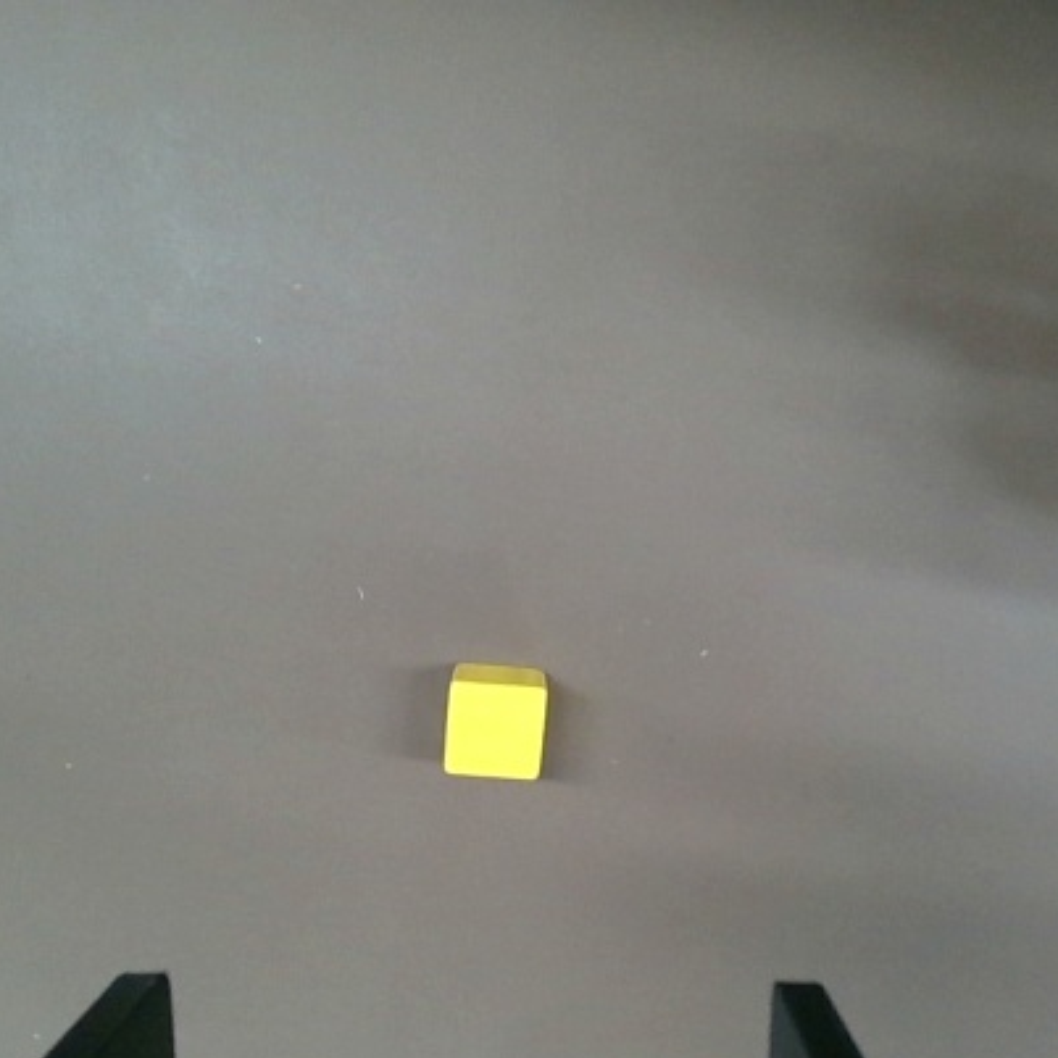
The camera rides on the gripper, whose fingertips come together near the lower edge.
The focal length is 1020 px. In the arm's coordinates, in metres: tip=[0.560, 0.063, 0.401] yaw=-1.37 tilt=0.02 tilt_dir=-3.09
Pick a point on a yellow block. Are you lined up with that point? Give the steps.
Yellow block: at (498, 704)
Spot straight below the gripper: (524, 644)
Error right in the image ≈ -0.013 m
Error up in the image ≈ -0.023 m
Image right, in the arm's axes = (cos(yaw), sin(yaw)) = (cos(-1.37), sin(-1.37)) = (0.199, -0.980)
Image up, in the arm's axes = (-sin(yaw), cos(yaw)) = (0.980, 0.199)
Move = error right × image right + error up × image up = -0.013 × (0.199, -0.980) + (-0.023) × (0.980, 0.199) = (-0.025, 0.008) m
Goal = tip + move = (0.560, 0.063) + (-0.025, 0.008) = (0.535, 0.071) m
Distance to move = √((-0.025)² + 0.008²) = 0.026 m
Lined up (within 0.02 m)? 0.026 ≥ 0.02, so no
